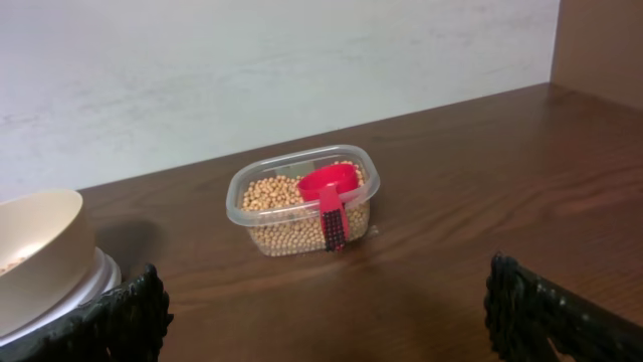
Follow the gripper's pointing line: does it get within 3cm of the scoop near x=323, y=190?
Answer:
nope
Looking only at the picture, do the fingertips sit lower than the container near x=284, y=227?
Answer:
Yep.
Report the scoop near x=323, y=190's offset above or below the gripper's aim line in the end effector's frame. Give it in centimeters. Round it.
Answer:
Go 7cm down.
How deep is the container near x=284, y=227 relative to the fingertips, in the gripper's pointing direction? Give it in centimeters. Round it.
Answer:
20cm or so.
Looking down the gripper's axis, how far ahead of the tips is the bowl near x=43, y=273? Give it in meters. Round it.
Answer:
Around 0.14m to go.
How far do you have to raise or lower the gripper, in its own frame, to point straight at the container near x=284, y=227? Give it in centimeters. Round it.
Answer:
Move 11cm down.
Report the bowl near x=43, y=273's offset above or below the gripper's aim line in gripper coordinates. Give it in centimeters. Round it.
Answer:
The gripper should go 11cm down.
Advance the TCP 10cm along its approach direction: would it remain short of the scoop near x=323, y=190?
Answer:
yep
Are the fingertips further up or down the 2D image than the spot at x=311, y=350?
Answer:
The fingertips are further up in the 2D image.
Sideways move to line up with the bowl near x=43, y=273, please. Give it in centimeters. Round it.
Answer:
23cm left or so.
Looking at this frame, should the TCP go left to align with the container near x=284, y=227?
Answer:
yep
